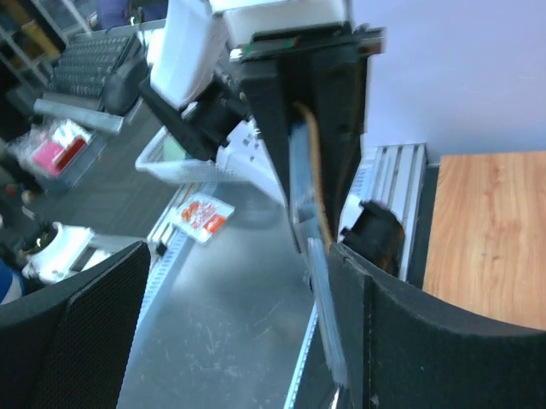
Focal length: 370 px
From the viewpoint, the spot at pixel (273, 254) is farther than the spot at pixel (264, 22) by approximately 49.2 centimeters.
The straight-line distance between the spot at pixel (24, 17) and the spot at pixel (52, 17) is 38.0 centimeters.
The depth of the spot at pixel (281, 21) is 19.3 centimeters.
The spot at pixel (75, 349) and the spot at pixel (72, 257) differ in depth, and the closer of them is the spot at pixel (75, 349).
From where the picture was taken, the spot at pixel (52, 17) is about 361.9 centimeters away.
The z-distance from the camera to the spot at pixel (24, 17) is 370.7 centimeters.
